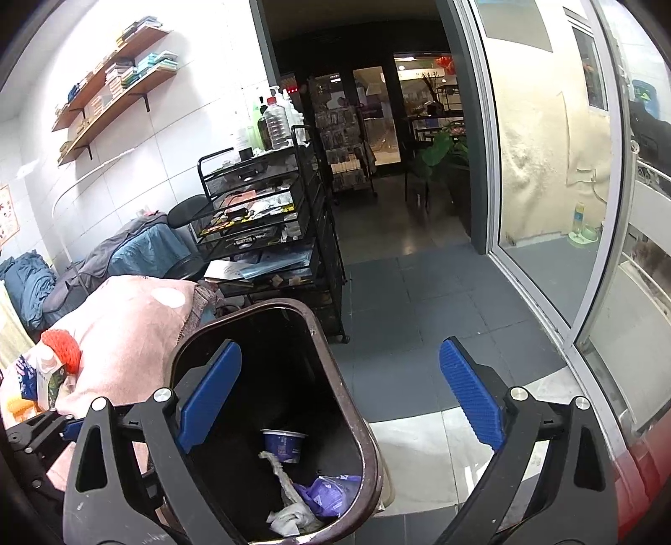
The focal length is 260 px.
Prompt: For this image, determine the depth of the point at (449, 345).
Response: Depth: 0.10 m.

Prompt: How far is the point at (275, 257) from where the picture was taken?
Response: Roughly 0.83 m from the viewpoint.

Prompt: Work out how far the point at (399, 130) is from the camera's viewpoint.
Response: The camera is 3.53 m from the point at (399, 130).

